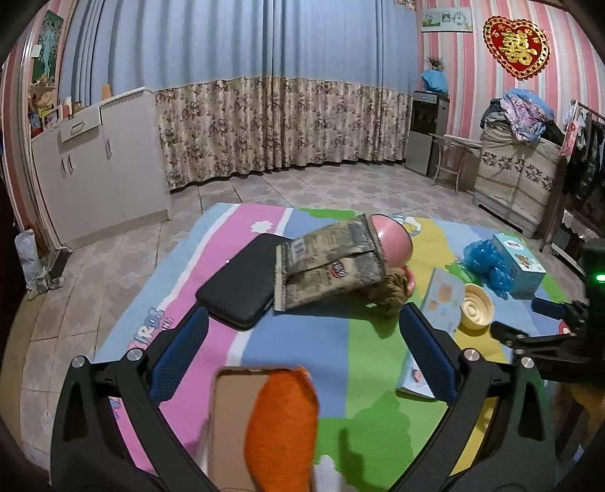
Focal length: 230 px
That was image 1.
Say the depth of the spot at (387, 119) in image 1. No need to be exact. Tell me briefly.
2.4 m, roughly.
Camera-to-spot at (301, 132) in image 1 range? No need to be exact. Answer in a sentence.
It's roughly 2.2 m from the lens.
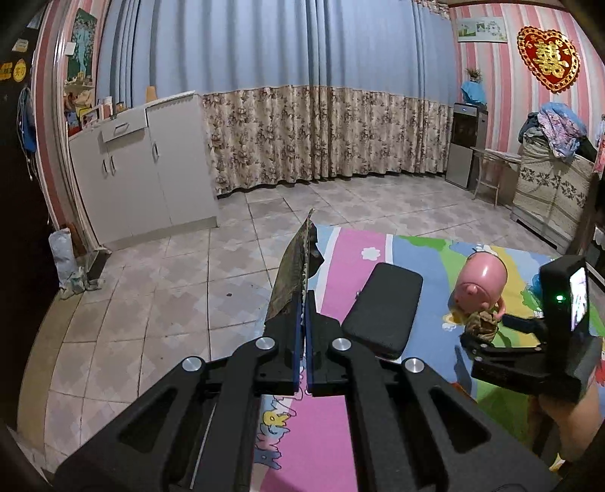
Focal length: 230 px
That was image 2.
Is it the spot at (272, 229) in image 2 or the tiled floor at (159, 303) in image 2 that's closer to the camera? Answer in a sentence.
It's the tiled floor at (159, 303) in image 2.
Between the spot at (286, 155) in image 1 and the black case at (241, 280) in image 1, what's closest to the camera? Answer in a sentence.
The black case at (241, 280) in image 1 is nearer.
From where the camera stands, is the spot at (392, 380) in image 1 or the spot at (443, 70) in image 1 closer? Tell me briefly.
Looks like the spot at (392, 380) in image 1.
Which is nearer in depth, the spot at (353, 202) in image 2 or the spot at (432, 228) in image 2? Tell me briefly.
Going with the spot at (432, 228) in image 2.
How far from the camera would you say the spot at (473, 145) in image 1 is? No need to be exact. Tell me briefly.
Approximately 1.7 m.
